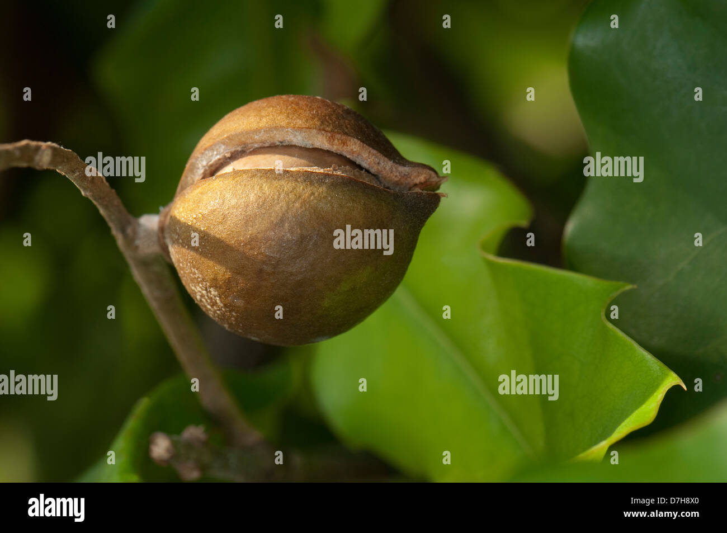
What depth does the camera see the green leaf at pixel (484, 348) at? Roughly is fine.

About 17 centimeters.

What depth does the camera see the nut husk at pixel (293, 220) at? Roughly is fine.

About 13 centimeters.

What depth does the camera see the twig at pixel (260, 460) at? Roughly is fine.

About 17 centimeters.

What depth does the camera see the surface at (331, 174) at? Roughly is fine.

About 13 centimeters.

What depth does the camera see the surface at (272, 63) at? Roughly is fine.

About 22 centimeters.

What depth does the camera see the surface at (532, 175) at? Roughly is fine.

About 23 centimeters.

